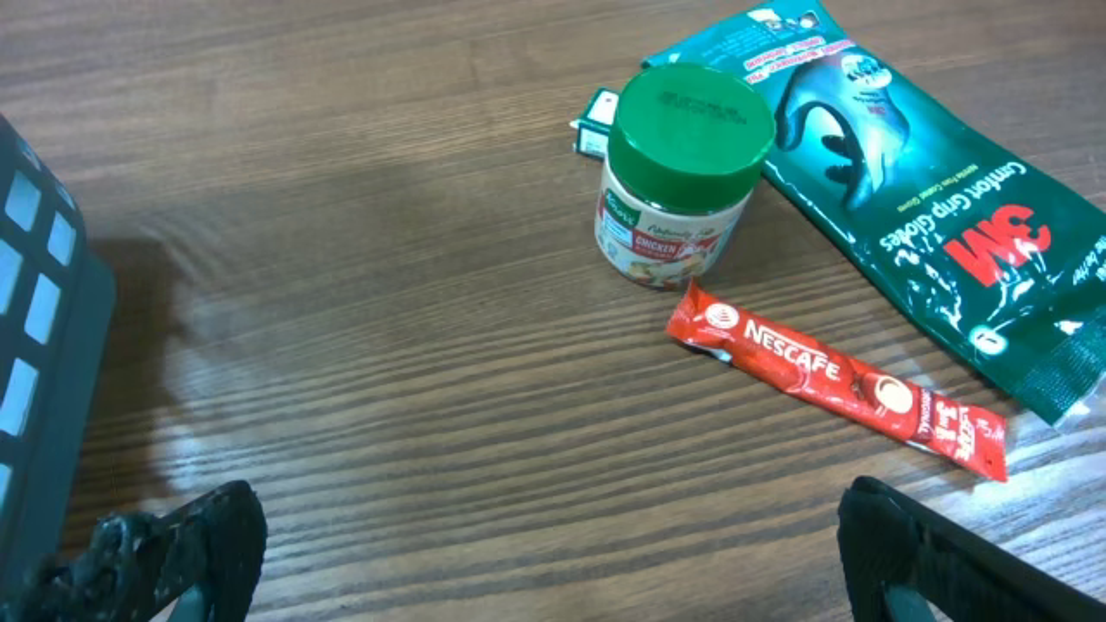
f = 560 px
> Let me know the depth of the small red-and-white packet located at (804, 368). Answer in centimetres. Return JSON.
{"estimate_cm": 25.2}
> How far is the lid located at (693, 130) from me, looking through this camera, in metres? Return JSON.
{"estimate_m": 0.224}
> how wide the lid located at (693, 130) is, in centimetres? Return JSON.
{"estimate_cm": 6.0}
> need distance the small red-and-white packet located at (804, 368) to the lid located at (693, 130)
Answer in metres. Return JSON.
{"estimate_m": 0.117}
